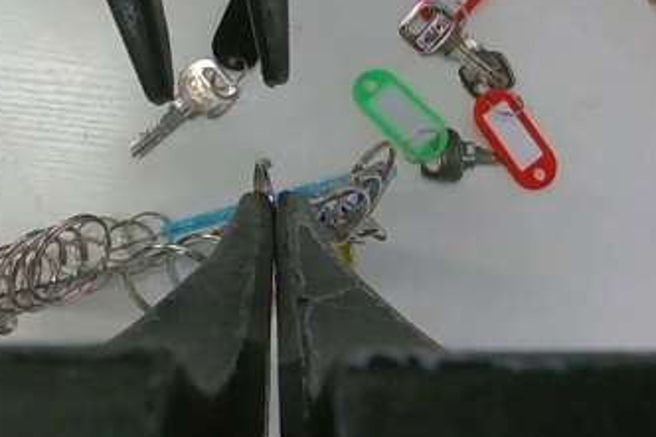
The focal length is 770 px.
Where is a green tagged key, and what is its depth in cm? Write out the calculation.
Pixel: (408, 121)
Endpoints: (361, 75), (439, 153)
Size in the image = √((439 - 361)² + (153 - 75)²) = 110 px
Actual size ≈ 4.8 cm
Depth = focal length · actual size / size in the image = 770 · 4.8 / 110 = 33.6 cm
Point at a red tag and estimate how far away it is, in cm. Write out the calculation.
Pixel: (516, 141)
Endpoints: (485, 93), (544, 185)
Size in the image = √((544 - 485)² + (185 - 93)²) = 109 px
Actual size ≈ 4.7 cm
Depth = focal length · actual size / size in the image = 770 · 4.7 / 109 = 33.2 cm
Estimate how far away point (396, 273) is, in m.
0.320
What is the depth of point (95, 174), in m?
0.318
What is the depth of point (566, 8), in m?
0.363
